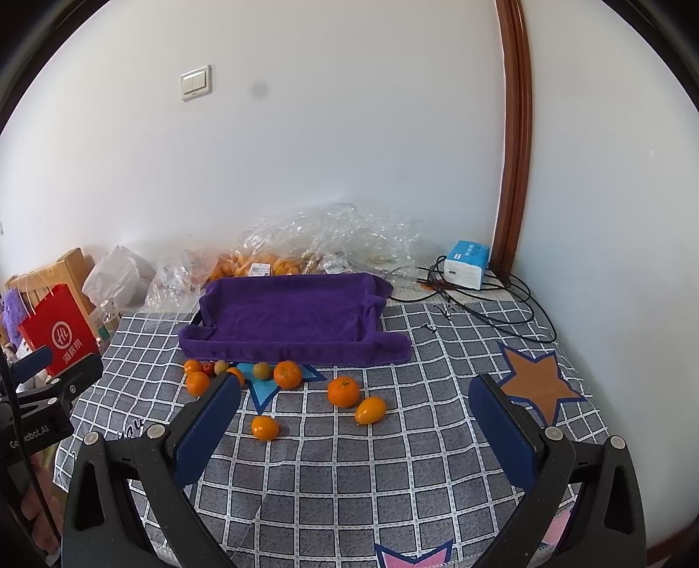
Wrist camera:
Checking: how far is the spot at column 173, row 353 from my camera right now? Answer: approximately 15.5 inches
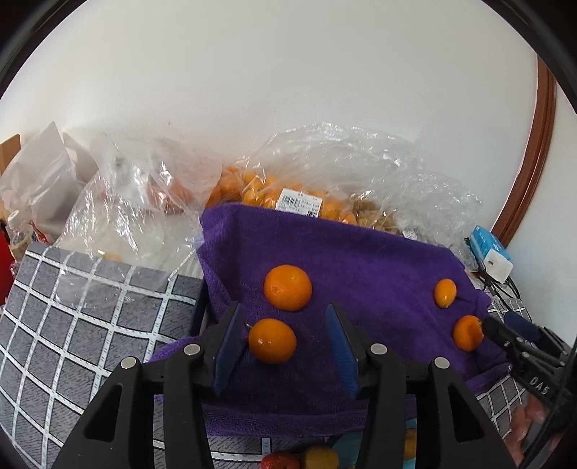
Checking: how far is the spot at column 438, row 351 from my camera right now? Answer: approximately 6.8 inches
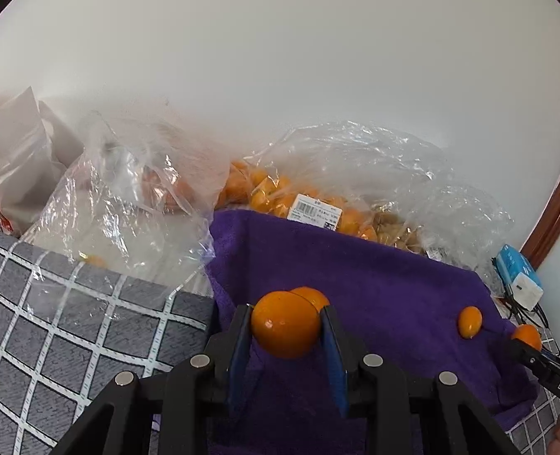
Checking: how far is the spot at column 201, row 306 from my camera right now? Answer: approximately 7.0 inches
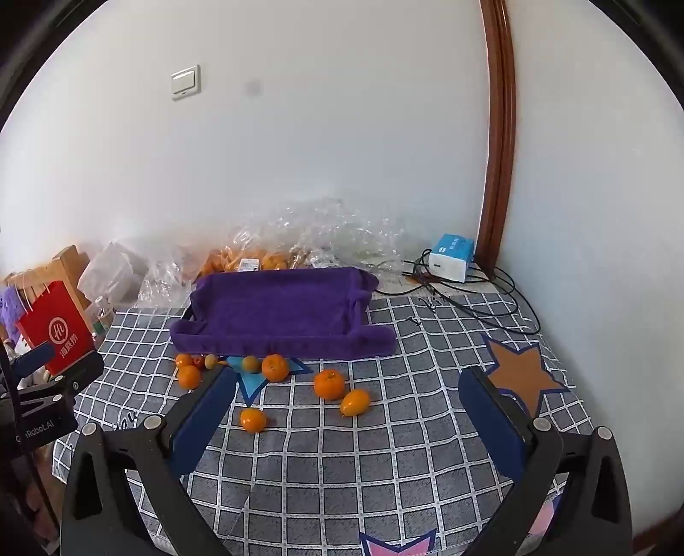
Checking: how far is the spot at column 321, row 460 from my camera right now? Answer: approximately 10.1 inches
